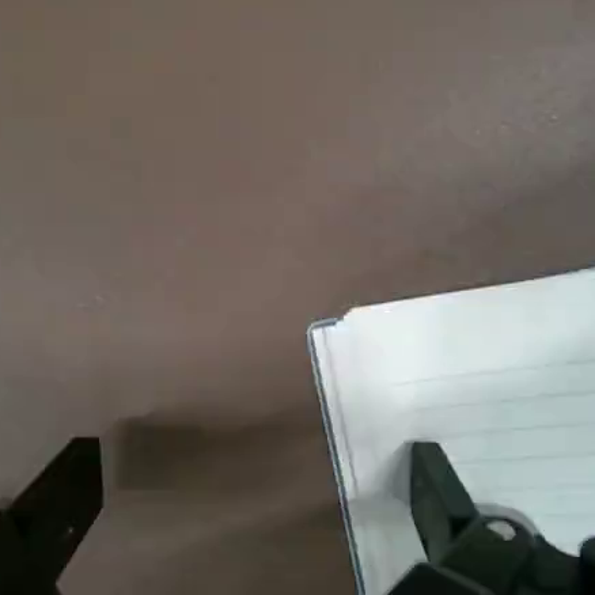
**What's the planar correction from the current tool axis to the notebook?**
right by 8.3 cm, up by 2.2 cm

